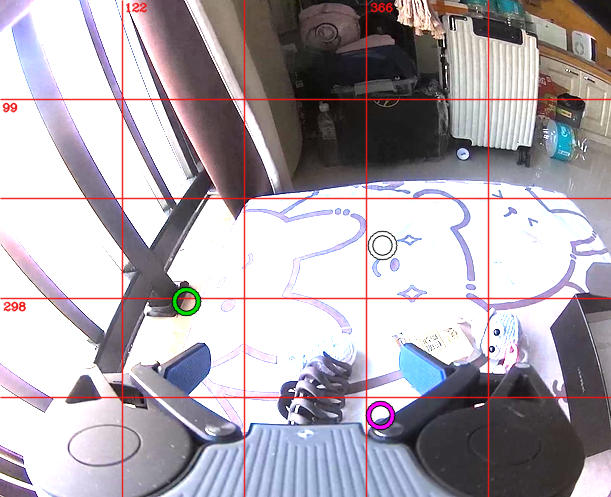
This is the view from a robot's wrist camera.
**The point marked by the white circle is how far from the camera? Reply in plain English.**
From the viewpoint of this photo, the point marked by the white circle is 40.4 cm away.

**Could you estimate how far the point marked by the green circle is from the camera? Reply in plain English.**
The point marked by the green circle sits 50.2 cm from the camera.

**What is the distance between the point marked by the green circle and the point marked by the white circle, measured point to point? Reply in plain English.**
Measured point to point, the point marked by the green circle and the point marked by the white circle are 36.0 cm apart.

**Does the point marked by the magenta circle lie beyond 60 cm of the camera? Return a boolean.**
false

